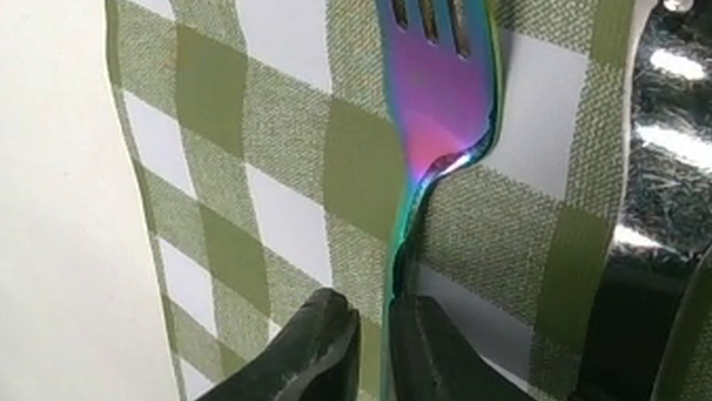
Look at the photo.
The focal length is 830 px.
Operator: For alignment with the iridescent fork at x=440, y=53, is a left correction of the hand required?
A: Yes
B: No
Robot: B
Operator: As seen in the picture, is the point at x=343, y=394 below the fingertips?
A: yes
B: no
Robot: A
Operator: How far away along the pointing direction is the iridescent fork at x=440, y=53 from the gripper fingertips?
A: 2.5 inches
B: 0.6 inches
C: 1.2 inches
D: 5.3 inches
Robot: B
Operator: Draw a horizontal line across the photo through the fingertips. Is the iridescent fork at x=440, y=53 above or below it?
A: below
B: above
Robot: B
